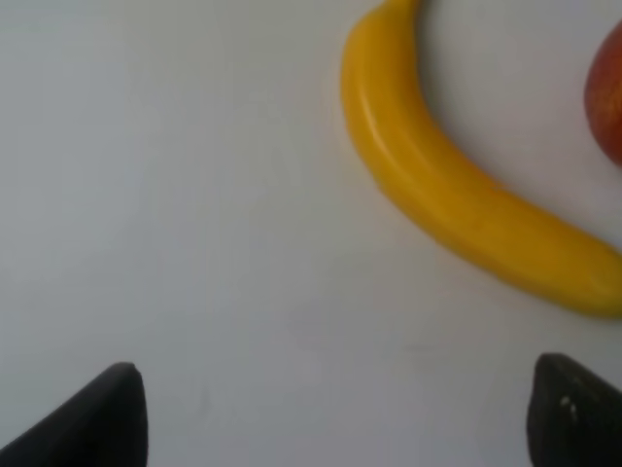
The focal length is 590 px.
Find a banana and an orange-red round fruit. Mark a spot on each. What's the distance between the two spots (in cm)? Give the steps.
Banana: at (530, 248), depth ~ 26.0 cm
Orange-red round fruit: at (604, 88), depth ~ 24.6 cm
Offset across the image ~ 7.1 cm
Depth offset = 26.0 - 24.6 = 1.4 cm
Straight-line distance = sqrt(offset across the image**2 + depth offset**2) = sqrt(7.1**2 + 1.4**2) = 7.2 cm
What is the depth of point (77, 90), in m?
0.304
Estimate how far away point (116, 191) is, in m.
0.303
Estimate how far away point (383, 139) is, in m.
0.266
